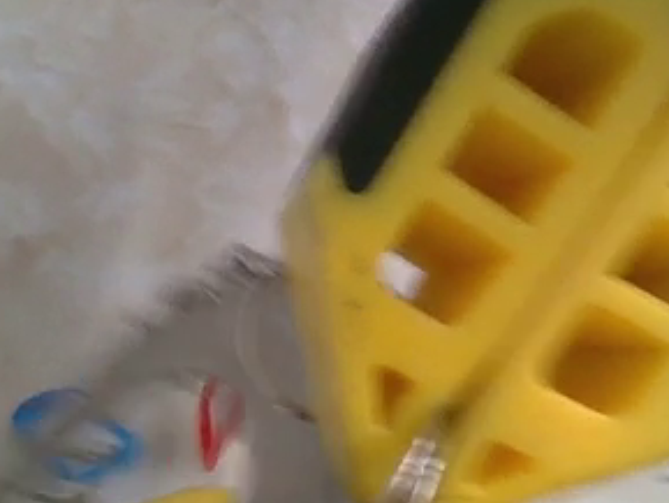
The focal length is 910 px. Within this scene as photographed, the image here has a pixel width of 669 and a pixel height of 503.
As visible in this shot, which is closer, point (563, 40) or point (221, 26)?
point (563, 40)

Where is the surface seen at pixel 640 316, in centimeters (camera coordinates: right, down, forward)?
(3.1, 0.6, 9.2)

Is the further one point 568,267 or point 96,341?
point 96,341

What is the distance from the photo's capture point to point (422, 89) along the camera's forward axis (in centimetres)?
8.8

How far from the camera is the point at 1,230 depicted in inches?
11.81

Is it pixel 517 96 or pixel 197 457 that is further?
pixel 197 457

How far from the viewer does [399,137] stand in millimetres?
89

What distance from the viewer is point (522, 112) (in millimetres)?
88

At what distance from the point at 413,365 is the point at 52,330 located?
209 millimetres

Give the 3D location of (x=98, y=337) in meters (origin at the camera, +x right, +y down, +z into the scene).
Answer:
(-0.073, 0.026, 0.281)

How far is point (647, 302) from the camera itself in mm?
92

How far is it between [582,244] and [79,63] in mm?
304

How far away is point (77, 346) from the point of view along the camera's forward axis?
278 millimetres

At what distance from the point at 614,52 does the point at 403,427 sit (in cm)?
4.4

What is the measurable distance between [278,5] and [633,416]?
34.2cm

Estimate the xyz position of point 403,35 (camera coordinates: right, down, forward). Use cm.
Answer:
(0.7, -2.1, 8.7)

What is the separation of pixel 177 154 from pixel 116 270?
58 millimetres

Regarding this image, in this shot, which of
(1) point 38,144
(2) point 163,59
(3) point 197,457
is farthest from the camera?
(2) point 163,59

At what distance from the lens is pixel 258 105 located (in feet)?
1.19

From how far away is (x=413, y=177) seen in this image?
0.294 feet

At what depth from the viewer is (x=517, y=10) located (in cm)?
8.6

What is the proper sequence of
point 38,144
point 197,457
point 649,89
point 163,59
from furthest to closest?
point 163,59, point 38,144, point 197,457, point 649,89
